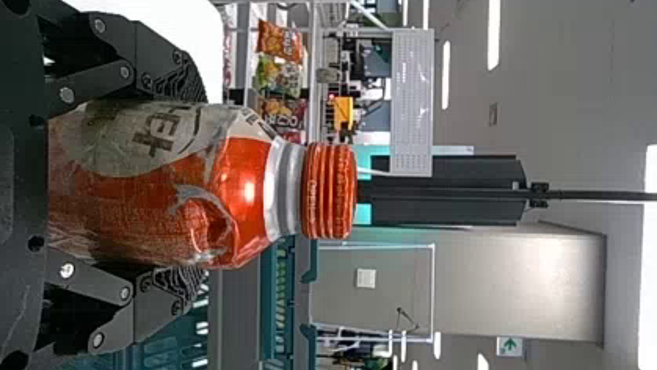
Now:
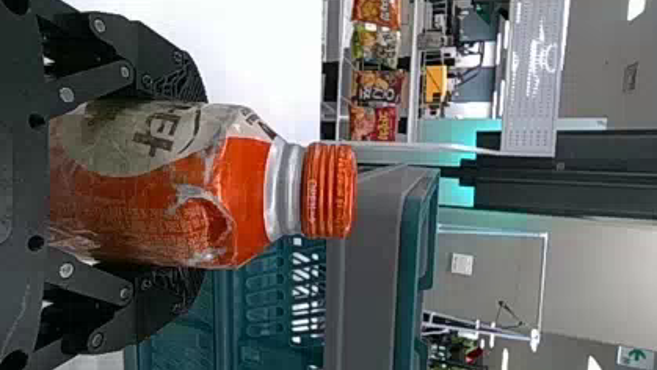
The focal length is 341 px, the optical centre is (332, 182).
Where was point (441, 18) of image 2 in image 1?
[347, 54]
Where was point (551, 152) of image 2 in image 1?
[429, 173]
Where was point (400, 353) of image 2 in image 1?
[266, 300]
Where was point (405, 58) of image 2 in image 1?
[307, 89]
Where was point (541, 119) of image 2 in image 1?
[420, 145]
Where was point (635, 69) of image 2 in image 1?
[496, 108]
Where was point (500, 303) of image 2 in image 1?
[399, 309]
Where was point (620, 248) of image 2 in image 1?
[489, 253]
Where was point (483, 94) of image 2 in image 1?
[386, 125]
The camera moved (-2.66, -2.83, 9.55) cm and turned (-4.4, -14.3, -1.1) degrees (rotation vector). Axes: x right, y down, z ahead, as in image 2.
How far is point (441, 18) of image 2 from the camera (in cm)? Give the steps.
Same point in image 1: (347, 54)
Lens distortion: small
Without the rotation = (347, 54) rotated by (4.4, 14.3, 1.1) degrees = (440, 18)
Parallax in x = 440 − 441 = -1 px, too small to triangulate
Estimated depth ≈ 767.7 cm
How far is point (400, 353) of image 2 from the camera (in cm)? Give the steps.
Same point in image 1: (266, 300)
Lens distortion: small
Without the rotation = (266, 300) rotated by (4.4, 14.3, 1.1) degrees = (351, 269)
Parallax in y = 269 − 353 = -84 px
Pixels from centre = 269 − 182 = 87 px
Depth = (focal length × move down − pixels from centre × move ahead) ÷ parallax = (341 × (-2.83) − 87 × 9.55) ÷ (-84) = (-965.03 − 830.85) ÷ (-84) = -1795.88 ÷ (-84) = 21.4 cm
